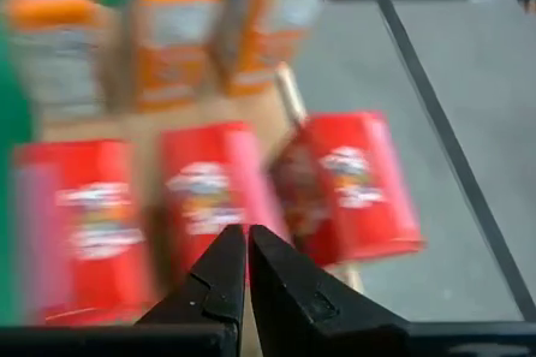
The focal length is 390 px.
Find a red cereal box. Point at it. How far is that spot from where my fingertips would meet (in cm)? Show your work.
Where the fingertips would meet: pixel (253, 248), depth ≈ 10.9 cm
Red cereal box: pixel (220, 195), depth ≈ 15.8 cm
Forward = object depth - fingertip depth = 15.8 - 10.9 = 4.9 cm
Right of the fingertips ≈ -0.8 cm
Down from the fingertips ≈ -1.3 cm
Total distance = √(forward² + right² + down²) = √(4.9² + (-0.8)² + (-1.3)²) = 5.1 cm
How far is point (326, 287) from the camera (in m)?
0.070
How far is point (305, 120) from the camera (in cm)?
18.7
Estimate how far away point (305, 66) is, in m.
1.392
